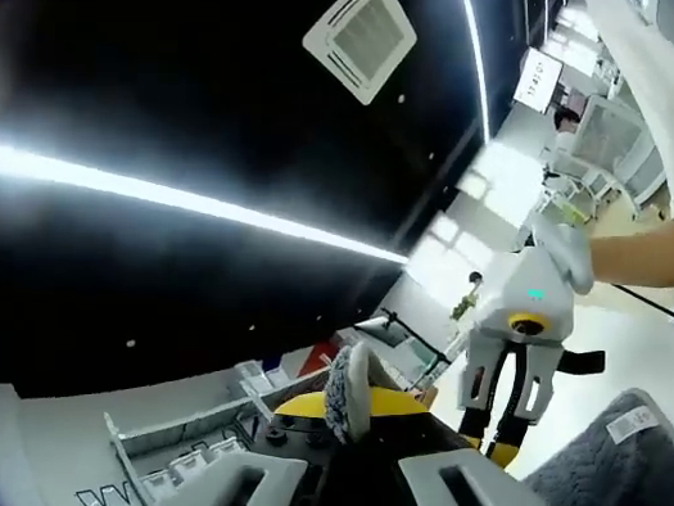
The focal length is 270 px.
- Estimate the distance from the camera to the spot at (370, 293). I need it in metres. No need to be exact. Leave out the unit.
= 5.5
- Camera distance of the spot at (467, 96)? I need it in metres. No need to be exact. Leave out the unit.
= 3.3
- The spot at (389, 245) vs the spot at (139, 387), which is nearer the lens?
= spot at (139, 387)
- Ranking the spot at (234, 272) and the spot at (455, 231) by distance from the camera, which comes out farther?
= spot at (455, 231)
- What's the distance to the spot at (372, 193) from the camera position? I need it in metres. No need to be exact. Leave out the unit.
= 3.4
